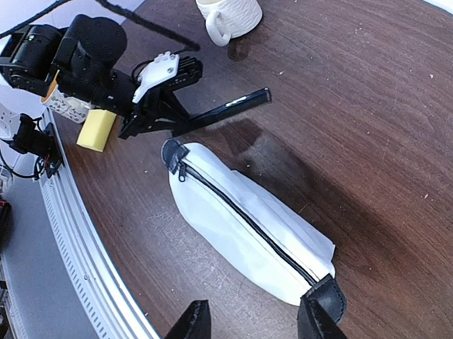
how far left or right do the fingers have to go to be in line with the black strip located at (x=191, y=171)
Answer:
Left by 6 cm.
Would moving the gripper 9.4 cm in its pointing direction leave it still before the black strip located at (x=191, y=171)? Yes or no?
Answer:
Yes.
Hey, is the white zip pouch located at (x=262, y=236) within 7 cm of your fingertips right now? Yes or no?
Answer:
No.
